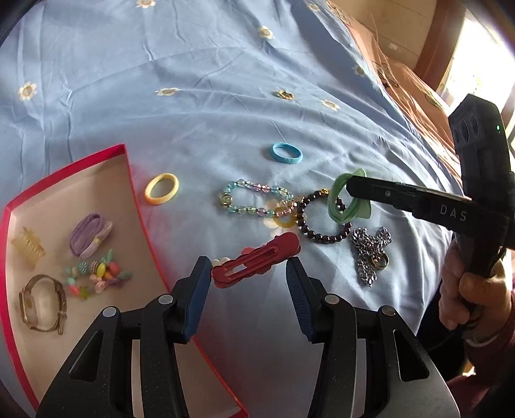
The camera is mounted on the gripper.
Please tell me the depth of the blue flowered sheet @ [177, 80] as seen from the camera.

31.2 cm or so.

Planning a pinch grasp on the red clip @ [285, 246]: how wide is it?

Something like 1.6 cm.

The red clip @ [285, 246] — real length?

I'd guess 5.8 cm.

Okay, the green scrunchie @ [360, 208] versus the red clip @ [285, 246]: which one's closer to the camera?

The red clip is closer.

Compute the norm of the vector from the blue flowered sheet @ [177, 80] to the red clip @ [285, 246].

I'd say 37.6 cm.

